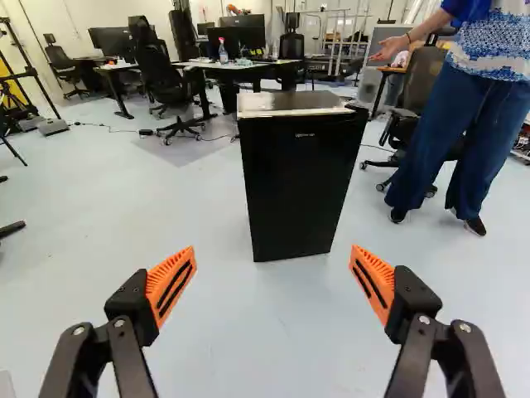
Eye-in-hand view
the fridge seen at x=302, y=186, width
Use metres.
0.452 m
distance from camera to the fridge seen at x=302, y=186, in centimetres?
84.0 cm
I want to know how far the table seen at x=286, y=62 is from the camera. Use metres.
2.208 m
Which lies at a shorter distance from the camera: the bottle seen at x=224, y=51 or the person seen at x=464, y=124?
the person
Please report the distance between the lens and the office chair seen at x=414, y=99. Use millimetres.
1465 mm
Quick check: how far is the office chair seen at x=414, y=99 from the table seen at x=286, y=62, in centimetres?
144.0 cm
